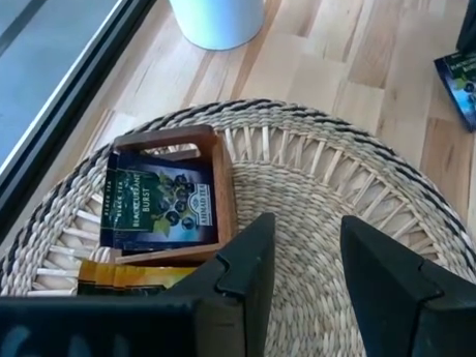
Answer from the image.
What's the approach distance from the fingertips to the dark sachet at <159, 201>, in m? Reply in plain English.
Looks like 0.113 metres.

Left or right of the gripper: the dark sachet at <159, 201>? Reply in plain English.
Left for the dark sachet at <159, 201>.

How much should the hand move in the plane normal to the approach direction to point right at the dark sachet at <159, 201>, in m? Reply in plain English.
It's 0.096 metres left and 0.041 metres down.

